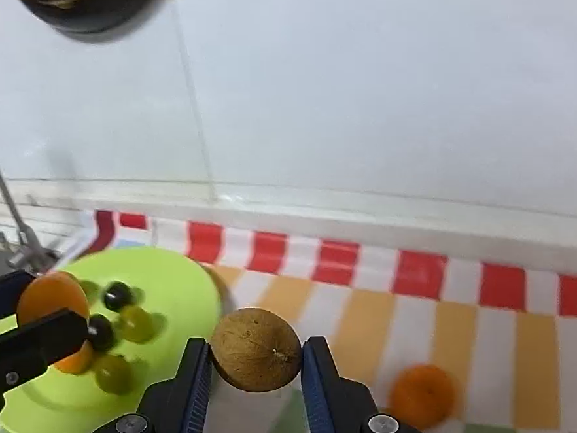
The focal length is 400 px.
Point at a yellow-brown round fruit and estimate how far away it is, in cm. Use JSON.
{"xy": [255, 346], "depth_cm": 11.1}
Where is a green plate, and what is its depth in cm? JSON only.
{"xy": [55, 409], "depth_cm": 25.4}
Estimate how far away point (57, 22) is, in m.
0.316
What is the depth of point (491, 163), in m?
0.274
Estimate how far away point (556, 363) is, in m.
0.225
